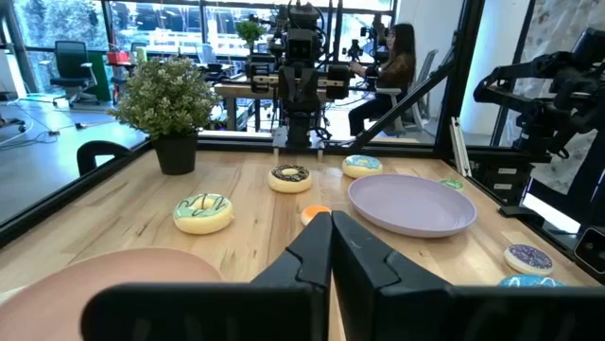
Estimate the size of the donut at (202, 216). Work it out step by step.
Physical span ~ 7.9 cm
Edge pixels: (174, 221), (232, 206)
Span in pixels = sqrt((232 - 174)**2 + (221 - 206)**2) = 60 px
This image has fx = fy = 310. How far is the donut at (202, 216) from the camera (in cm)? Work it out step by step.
Depth = focal length * physical span / span in pixels = 310 * 7.9 / 60 = 40.8 cm
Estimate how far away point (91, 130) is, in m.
3.517
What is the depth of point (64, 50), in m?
3.847
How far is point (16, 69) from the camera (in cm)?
384.0
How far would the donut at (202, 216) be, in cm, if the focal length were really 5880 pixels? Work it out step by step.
Depth = focal length * physical span / span in pixels = 5880 * 7.9 / 60 = 774.2 cm
